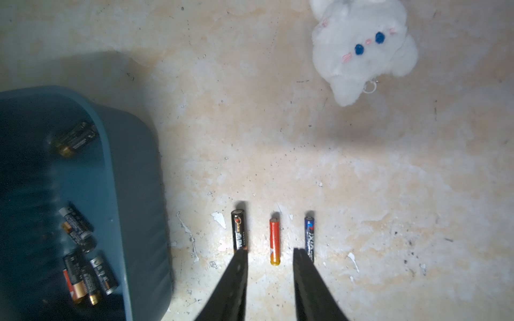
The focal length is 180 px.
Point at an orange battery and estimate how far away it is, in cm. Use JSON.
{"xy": [273, 222], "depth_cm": 18.0}
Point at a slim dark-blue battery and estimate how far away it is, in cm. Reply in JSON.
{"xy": [309, 220], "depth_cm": 17.6}
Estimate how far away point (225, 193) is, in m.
0.193
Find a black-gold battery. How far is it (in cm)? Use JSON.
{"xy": [238, 213], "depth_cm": 18.2}
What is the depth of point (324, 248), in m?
0.184
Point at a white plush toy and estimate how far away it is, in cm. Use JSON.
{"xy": [365, 46], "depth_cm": 13.3}
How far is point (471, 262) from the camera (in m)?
0.168
